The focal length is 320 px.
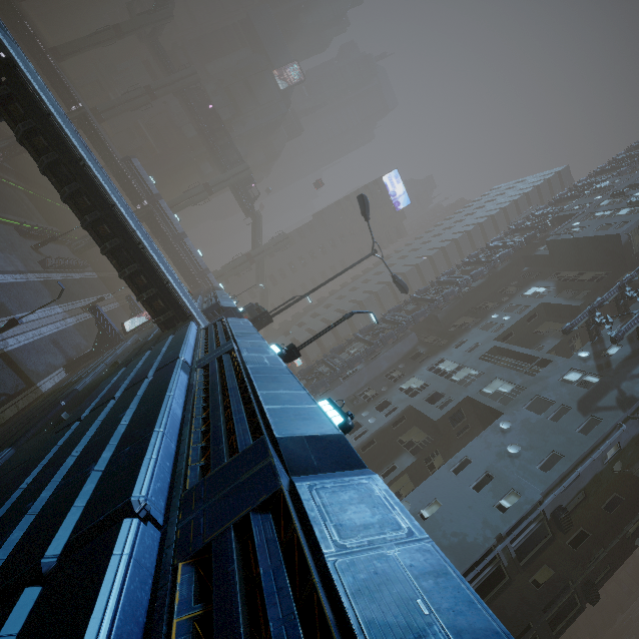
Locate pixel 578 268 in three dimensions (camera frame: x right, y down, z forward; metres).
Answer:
(23.79, -4.64, 29.43)

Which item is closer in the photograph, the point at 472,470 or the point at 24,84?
the point at 24,84

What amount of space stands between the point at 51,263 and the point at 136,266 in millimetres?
28124

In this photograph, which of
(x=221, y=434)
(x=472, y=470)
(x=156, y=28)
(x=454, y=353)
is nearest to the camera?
(x=221, y=434)

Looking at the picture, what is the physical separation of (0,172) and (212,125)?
35426 mm

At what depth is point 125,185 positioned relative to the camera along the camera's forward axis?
43986mm

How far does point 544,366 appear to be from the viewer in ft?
73.5

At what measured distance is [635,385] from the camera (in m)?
17.2

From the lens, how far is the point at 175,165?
67774mm

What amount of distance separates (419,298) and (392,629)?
3490 cm

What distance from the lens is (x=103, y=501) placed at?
361 cm

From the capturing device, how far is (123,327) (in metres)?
29.1

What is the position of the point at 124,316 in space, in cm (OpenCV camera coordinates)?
(-2898, -36, 4773)

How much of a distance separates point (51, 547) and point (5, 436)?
43.2 feet

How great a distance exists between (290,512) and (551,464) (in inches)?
730

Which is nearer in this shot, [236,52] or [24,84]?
[24,84]

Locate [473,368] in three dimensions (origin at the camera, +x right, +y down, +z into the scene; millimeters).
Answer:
(11869, 3754, 24712)

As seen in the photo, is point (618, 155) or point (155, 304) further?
point (618, 155)

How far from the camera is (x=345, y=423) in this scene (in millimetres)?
6187

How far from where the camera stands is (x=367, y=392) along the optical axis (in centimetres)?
2907

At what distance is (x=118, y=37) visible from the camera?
46807 mm

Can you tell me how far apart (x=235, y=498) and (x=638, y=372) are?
2353 cm

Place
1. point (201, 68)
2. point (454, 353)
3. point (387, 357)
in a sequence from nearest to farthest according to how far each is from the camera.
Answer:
1. point (454, 353)
2. point (387, 357)
3. point (201, 68)
